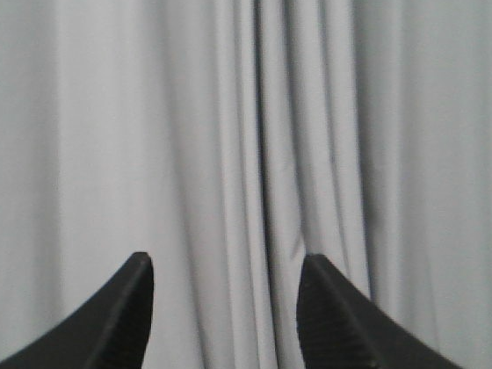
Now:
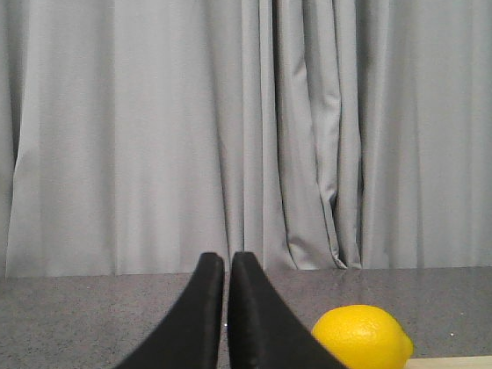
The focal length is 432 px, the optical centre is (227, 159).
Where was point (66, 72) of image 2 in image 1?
[6, 293]
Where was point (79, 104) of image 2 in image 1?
[25, 331]
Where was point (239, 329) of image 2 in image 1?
on the gripper
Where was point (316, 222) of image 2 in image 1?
out of view
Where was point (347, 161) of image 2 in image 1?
hidden
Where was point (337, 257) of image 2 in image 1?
out of view
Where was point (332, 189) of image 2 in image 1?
out of view
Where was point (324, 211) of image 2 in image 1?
out of view
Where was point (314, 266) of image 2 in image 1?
out of view
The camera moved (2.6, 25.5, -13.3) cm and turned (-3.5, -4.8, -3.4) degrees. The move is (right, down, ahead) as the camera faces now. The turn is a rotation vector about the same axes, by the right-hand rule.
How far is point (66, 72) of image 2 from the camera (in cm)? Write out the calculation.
Same point in image 1: (6, 293)
Lens distortion: small
With the camera's turn undone = (6, 293) rotated by (3.5, 4.8, 3.4) degrees = (47, 249)
Shift in y = 249 - 72 = 177 px
Pixels from centre = 249 - 159 = 90 px
Depth = (focal length × move down - pixels from centre × move ahead) / shift = (432 × 25.5 - 90 × (-13.3)) / 177 = (11016 - (-1197)) / 177 = 12213 / 177 = 69.0 cm
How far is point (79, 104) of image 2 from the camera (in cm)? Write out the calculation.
Same point in image 1: (25, 331)
Lens distortion: small
With the camera's turn undone = (25, 331) rotated by (3.5, 4.8, 3.4) degrees = (63, 285)
Shift in y = 285 - 104 = 181 px
Pixels from centre = 285 - 159 = 126 px
Depth = (focal length × move down - pixels from centre × move ahead) / shift = (432 × 25.5 - 126 × (-13.3)) / 181 = (11016 - (-1675.8)) / 181 = 12691.8 / 181 = 70.1 cm
